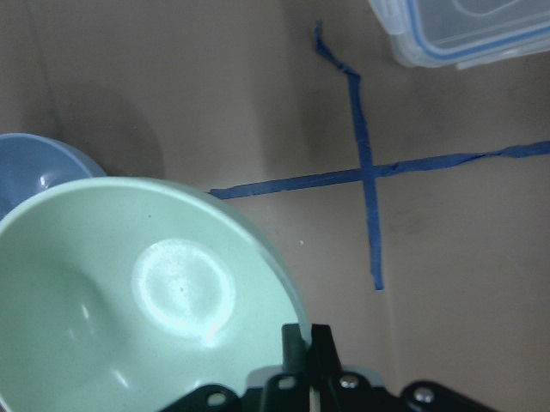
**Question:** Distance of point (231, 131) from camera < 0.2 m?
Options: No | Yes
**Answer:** No

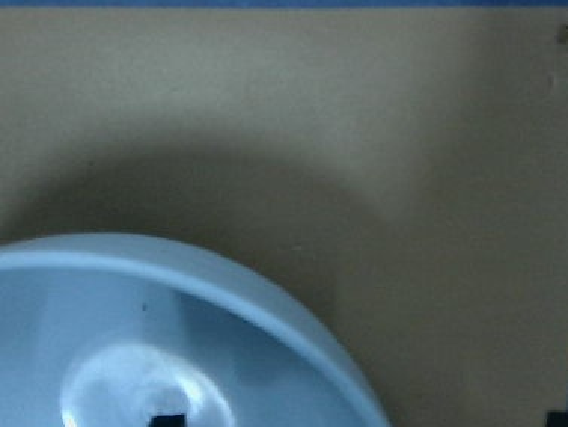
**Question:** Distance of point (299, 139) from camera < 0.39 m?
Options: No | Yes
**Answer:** Yes

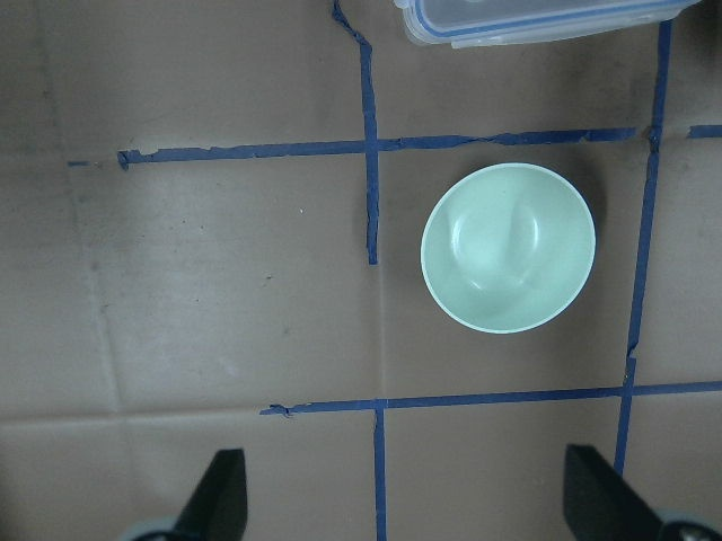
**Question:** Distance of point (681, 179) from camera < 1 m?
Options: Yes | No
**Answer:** Yes

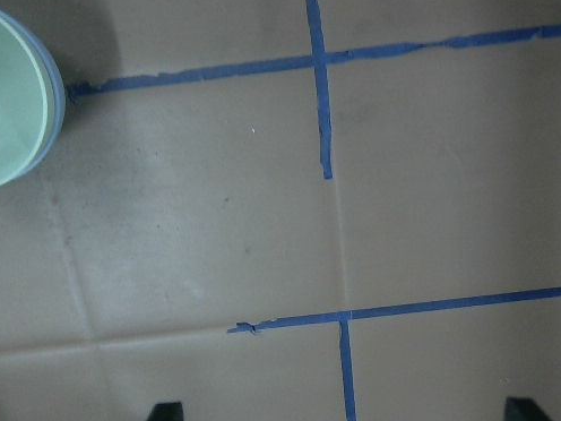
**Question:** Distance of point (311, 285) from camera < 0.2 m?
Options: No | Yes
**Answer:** No

